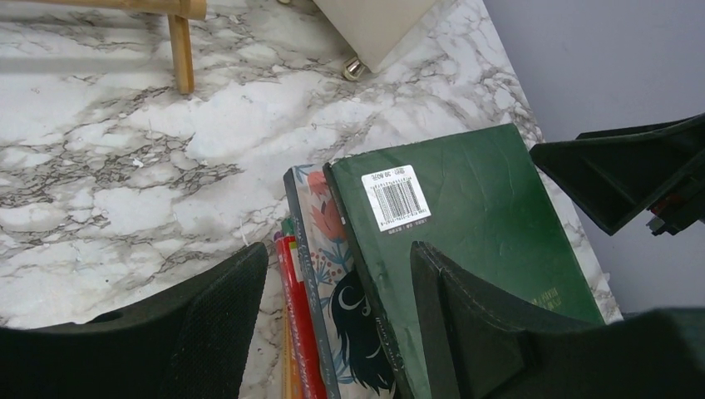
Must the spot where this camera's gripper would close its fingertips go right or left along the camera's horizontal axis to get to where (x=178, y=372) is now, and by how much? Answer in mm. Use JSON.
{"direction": "left", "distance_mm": 29}

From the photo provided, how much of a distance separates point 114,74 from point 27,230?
6.08 inches

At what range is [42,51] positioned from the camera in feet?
1.002

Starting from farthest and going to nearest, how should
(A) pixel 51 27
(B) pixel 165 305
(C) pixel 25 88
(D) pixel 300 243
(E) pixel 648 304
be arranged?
(E) pixel 648 304 > (A) pixel 51 27 > (C) pixel 25 88 > (D) pixel 300 243 > (B) pixel 165 305

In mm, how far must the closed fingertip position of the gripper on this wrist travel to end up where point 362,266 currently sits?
39

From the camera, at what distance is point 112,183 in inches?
11.88

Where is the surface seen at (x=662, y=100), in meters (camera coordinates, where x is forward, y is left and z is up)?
(0.546, -0.469, 0.159)

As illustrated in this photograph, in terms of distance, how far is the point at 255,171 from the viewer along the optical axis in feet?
1.205

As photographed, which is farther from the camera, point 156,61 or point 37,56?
point 156,61

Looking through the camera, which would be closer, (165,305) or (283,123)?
(165,305)

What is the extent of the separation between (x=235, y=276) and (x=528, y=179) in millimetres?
210

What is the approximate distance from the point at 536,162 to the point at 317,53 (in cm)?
30.8

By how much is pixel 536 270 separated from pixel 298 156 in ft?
0.866

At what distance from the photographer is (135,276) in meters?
0.290

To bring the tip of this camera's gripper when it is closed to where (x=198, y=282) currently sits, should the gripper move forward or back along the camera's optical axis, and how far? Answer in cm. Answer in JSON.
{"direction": "back", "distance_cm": 5.1}

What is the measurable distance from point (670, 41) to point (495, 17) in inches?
11.93

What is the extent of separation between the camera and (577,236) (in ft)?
2.033

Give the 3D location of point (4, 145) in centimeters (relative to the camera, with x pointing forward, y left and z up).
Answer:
(27.4, 27.0, 4.5)

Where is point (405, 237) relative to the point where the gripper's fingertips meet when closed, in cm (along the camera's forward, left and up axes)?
(4.5, -3.4, 0.1)

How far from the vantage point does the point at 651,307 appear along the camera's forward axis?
2.031 feet

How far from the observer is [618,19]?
22.32 inches

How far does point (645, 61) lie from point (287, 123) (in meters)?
0.562

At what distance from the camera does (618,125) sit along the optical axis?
0.599 meters

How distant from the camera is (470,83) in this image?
59.6 cm

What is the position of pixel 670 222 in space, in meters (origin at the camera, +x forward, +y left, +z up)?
(0.226, -0.199, -0.012)

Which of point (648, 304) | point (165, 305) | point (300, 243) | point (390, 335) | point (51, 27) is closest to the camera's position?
point (165, 305)

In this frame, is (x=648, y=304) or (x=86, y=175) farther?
(x=648, y=304)
